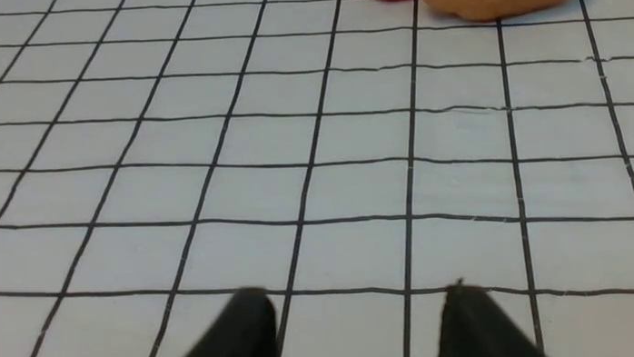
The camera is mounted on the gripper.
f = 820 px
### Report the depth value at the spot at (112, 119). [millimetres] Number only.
432

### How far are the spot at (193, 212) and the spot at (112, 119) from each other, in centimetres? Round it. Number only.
9

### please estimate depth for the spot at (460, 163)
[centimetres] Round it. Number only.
37

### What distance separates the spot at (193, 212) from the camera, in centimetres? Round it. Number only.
37

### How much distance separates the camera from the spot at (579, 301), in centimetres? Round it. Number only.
30

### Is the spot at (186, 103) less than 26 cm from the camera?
no

